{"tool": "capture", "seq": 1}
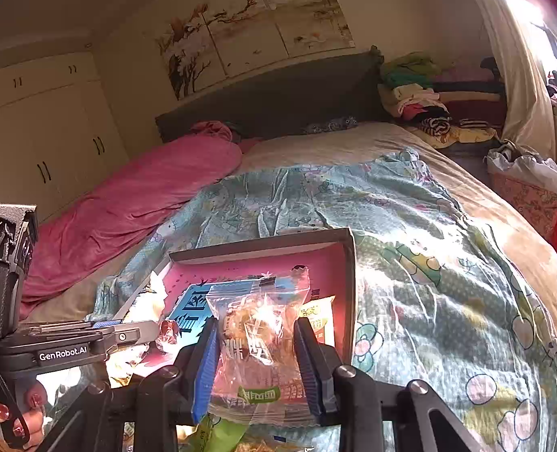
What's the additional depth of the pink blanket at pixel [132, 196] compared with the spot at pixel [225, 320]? 60.3 centimetres
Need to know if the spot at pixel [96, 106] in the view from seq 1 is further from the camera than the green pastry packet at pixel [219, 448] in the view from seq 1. yes
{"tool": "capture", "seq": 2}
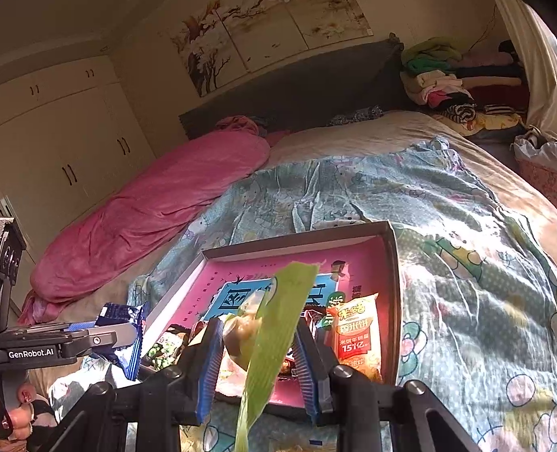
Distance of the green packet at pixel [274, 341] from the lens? 9.2 centimetres
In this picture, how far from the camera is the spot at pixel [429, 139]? 68.3 centimetres
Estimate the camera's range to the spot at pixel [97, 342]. 12.9 centimetres
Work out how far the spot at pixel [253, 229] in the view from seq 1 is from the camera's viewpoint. 46.0 centimetres
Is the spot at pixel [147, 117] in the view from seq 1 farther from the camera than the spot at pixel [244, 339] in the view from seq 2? yes
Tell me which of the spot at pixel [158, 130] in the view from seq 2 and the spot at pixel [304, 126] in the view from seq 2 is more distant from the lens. the spot at pixel [158, 130] in the view from seq 2
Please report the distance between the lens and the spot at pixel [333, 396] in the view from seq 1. 6.4 centimetres
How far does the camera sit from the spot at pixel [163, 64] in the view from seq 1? 202.1 centimetres
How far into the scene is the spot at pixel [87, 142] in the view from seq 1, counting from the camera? 202.4 centimetres
